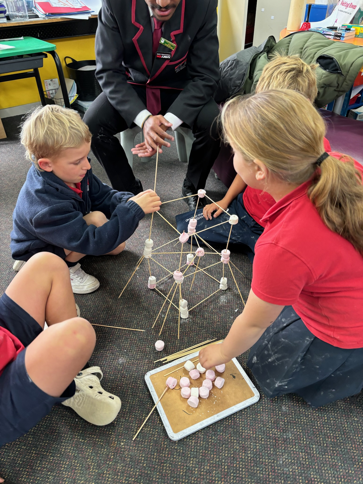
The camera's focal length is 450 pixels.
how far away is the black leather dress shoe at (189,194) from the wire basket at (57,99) ~126 centimetres
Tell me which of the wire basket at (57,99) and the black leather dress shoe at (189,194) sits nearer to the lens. The black leather dress shoe
